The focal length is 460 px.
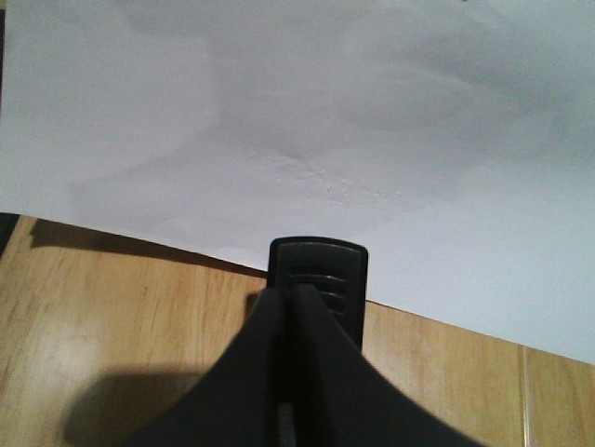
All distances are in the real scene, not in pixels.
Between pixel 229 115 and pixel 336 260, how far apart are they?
0.15 meters

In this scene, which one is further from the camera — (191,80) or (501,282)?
(191,80)

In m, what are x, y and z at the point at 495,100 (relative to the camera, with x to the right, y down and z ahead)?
(0.127, -0.062, 0.276)

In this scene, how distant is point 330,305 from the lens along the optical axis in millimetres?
139

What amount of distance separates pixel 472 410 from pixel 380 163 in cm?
12.8

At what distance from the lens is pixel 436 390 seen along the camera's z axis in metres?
0.21

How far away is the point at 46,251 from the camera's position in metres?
0.23

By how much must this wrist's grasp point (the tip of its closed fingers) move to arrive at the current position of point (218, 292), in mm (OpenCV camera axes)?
(-32, 13, 104)

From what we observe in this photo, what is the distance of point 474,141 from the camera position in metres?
0.26

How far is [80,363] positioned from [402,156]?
0.19 meters

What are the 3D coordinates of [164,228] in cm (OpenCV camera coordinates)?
(-6.1, 1.2, 23.9)

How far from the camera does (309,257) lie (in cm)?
14.3

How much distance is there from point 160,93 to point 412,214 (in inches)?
6.30

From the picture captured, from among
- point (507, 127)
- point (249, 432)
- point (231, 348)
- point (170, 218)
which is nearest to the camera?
point (249, 432)

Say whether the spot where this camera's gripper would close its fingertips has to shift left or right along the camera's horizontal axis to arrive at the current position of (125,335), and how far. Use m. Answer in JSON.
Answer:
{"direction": "left", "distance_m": 0.074}

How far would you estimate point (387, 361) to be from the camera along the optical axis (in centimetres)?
21.4

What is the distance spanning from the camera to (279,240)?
0.480ft

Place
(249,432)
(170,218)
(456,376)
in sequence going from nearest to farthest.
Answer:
(249,432)
(456,376)
(170,218)

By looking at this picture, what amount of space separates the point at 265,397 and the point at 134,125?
224 millimetres

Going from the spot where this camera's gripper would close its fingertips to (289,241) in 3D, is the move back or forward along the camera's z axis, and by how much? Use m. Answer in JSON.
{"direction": "forward", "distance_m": 0.025}

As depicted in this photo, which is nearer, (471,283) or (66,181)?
(471,283)

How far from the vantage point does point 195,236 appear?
0.778ft

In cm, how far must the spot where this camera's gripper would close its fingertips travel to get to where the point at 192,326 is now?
11.0

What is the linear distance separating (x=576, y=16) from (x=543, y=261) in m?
0.17

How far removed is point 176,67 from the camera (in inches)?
11.10

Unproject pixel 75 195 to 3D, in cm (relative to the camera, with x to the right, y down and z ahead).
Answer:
(-11.0, -0.5, 24.8)

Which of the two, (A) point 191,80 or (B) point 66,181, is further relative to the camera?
(A) point 191,80
